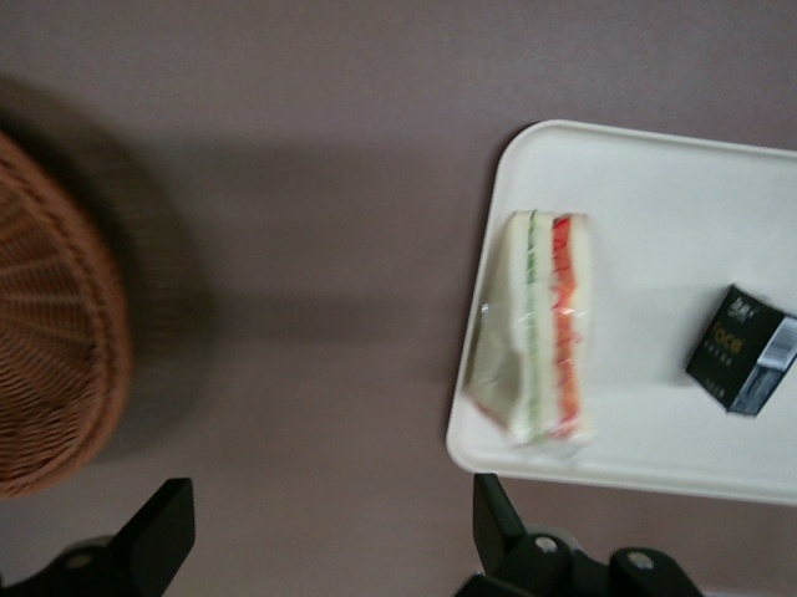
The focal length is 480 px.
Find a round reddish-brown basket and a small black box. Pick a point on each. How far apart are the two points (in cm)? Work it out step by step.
Round reddish-brown basket: at (50, 337), depth: about 34.1 cm
Small black box: at (741, 350), depth: about 31.4 cm
Gap across the image: about 47.2 cm
Depth gap = 34.1 - 31.4 = 2.7 cm
Straight-line distance = sqrt(gap across the image^2 + depth gap^2) = sqrt(47.2^2 + 2.7^2) = 47.3 cm
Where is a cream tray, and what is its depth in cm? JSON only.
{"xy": [673, 200], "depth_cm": 31.2}
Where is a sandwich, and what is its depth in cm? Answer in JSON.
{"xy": [538, 326], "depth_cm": 30.8}
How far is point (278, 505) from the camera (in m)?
0.415
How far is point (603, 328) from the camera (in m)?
0.347
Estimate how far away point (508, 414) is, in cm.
31.2
